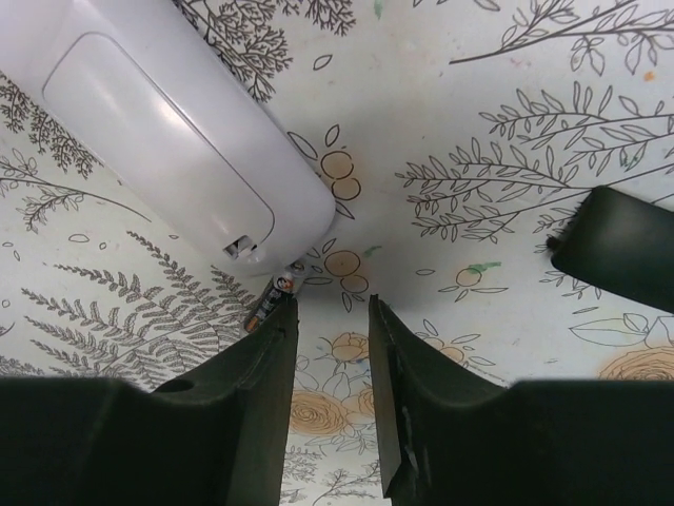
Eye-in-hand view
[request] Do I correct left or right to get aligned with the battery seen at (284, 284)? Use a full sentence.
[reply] Relative to my fingers, the battery seen at (284, 284) is on my left.
